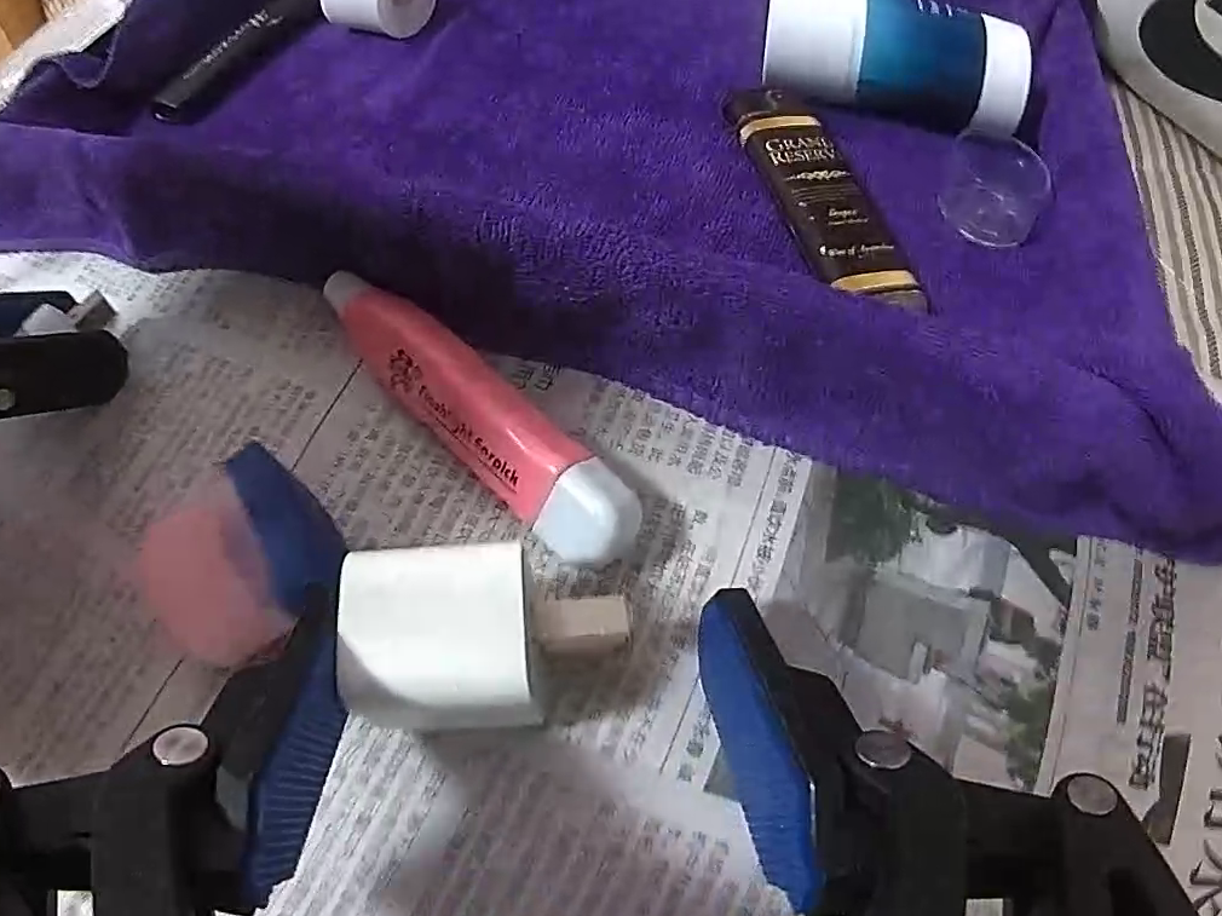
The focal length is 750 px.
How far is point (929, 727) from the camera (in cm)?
10.8
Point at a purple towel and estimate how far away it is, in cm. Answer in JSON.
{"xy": [540, 172], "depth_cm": 18.4}
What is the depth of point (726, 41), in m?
0.211
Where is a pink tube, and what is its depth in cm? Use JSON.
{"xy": [566, 495], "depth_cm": 12.4}
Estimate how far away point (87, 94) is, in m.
0.215
